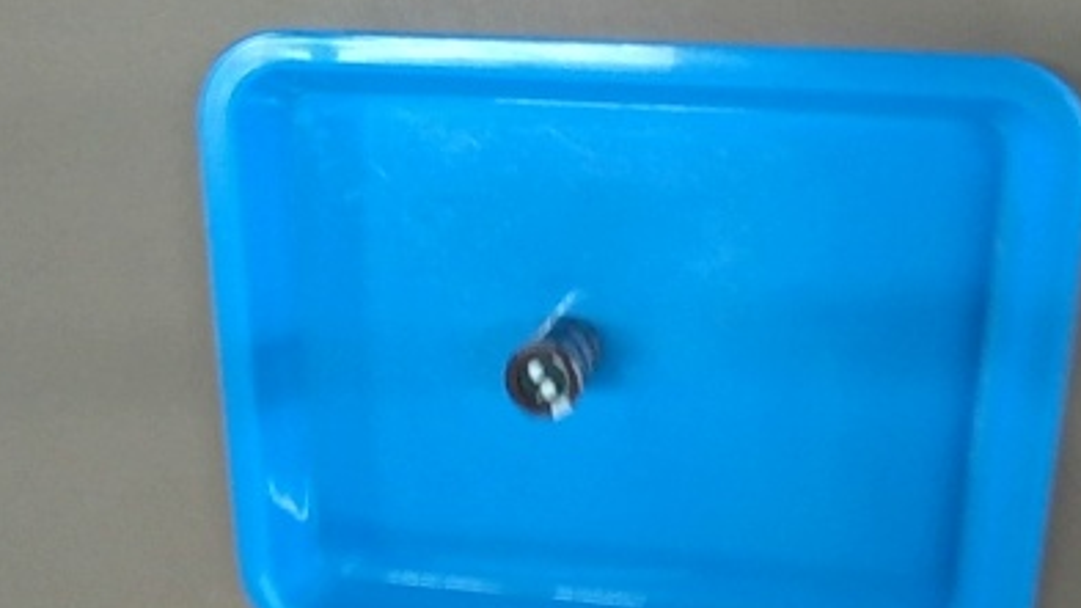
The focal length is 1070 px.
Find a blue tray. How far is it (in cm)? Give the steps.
Position in the image: (821, 251)
Edge pixels: (222, 355), (1063, 387)
Span in pixels = √((1063 − 222)² + (387 − 355)²) = 842 px
Physical span ≈ 33.1 cm
Depth = focal length × physical span / span in pixels = 1070 × 33.1 / 842 = 42.1 cm
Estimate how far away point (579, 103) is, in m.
0.413
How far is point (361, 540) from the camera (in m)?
0.477
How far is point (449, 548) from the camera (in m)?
0.474
